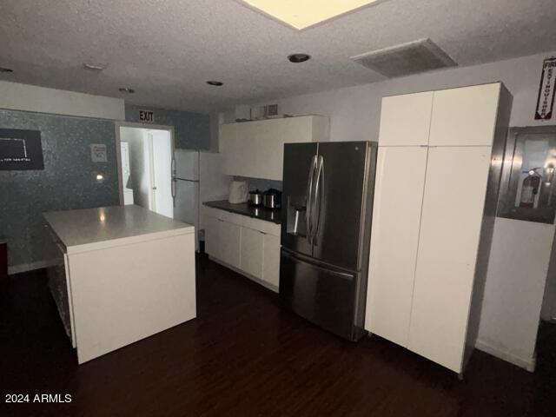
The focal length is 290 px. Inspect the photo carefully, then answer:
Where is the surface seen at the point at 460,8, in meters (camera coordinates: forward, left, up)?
(1.44, -0.91, 1.00)

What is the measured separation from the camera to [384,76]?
2590 mm

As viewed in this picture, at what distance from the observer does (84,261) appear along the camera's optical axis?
2039 millimetres

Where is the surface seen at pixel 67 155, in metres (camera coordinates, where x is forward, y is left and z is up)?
(3.86, 2.82, 0.70)

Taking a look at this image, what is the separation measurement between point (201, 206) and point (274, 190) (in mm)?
1249

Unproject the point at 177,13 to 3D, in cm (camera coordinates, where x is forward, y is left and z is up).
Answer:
(154, 54, 105)

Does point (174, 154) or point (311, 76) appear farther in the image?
point (174, 154)

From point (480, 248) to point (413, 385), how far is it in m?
1.07

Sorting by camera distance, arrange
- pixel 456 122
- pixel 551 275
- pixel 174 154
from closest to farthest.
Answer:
pixel 456 122, pixel 551 275, pixel 174 154

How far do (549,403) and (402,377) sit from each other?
2.95 ft

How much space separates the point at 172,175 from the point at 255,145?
6.01 ft

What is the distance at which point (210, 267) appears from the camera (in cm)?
407

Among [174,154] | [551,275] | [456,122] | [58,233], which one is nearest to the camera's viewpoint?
[456,122]

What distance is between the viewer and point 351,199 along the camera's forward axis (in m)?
2.34

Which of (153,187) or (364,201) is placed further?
(153,187)

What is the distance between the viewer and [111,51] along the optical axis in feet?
7.06

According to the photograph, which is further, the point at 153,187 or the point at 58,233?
the point at 153,187

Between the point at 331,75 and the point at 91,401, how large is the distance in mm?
3050

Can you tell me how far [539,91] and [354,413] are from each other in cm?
250

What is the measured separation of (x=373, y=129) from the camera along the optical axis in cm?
295

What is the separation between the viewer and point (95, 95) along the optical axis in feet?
12.8

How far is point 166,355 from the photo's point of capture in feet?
7.36

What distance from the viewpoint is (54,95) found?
3.62 m
